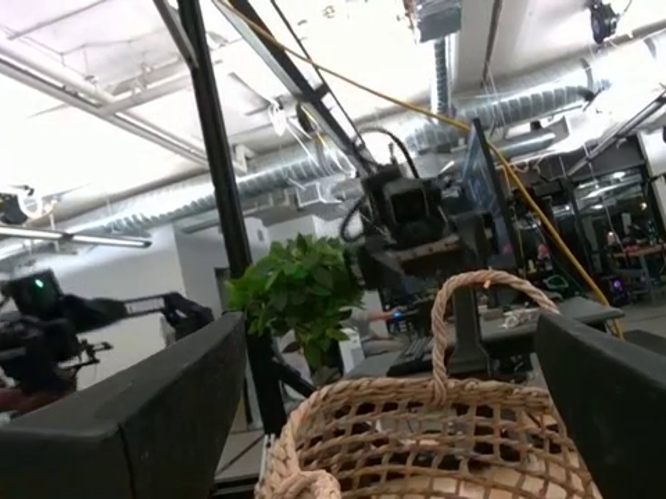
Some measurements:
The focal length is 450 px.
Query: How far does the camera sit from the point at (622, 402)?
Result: 3.0 in
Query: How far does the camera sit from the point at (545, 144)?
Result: 210.3 in
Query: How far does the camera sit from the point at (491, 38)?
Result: 149.7 in
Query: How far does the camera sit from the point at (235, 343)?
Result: 3.8 in
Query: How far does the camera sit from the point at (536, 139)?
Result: 210.8 in
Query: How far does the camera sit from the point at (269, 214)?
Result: 229.9 in
